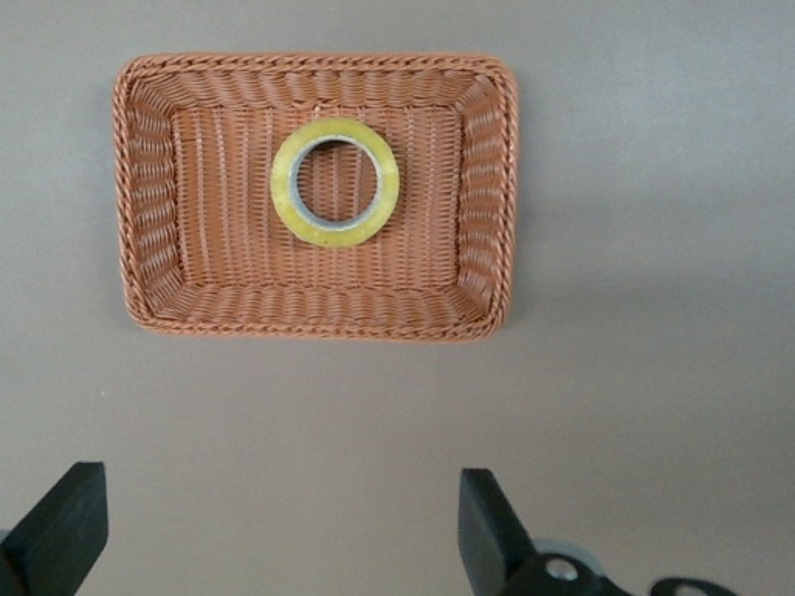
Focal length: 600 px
Input: Can you tell me if the basket at pixel (154, 189) is narrow enough for a gripper that opens to 40 cm?
Output: yep
Input: For the basket at pixel (154, 189), the stationary target, which direction must the tape be moved horizontally in the image?
Output: left
